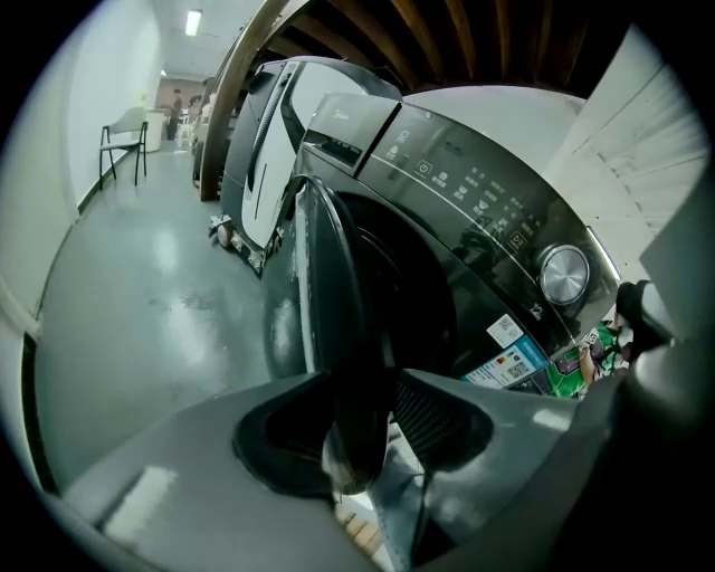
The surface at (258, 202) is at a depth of 58 centimeters.
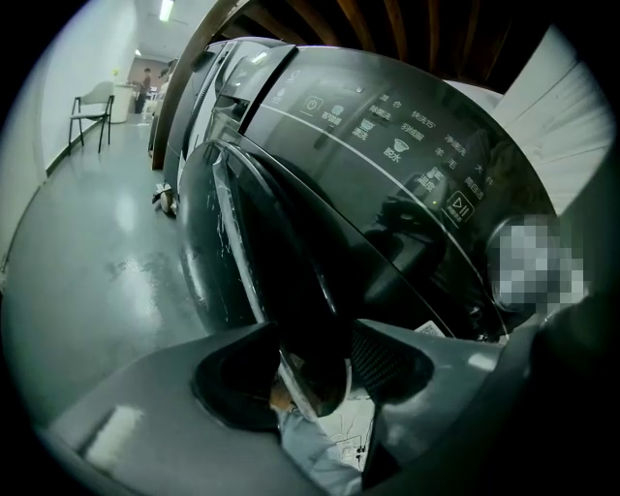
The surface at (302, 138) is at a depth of 10 centimeters.
